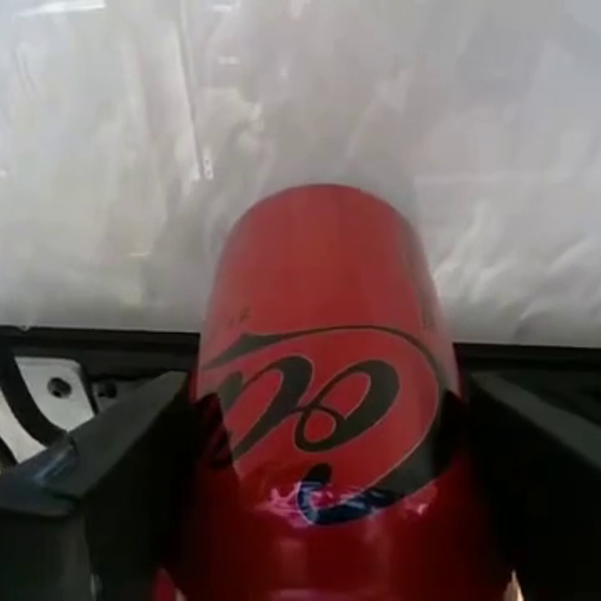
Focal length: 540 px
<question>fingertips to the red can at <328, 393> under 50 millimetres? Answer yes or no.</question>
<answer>Yes</answer>
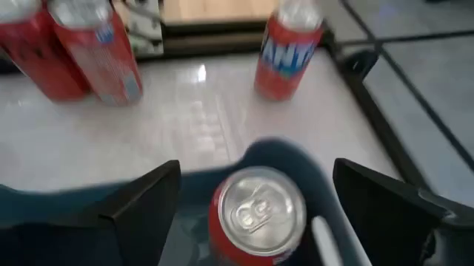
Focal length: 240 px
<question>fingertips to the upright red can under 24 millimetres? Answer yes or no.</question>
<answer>No</answer>
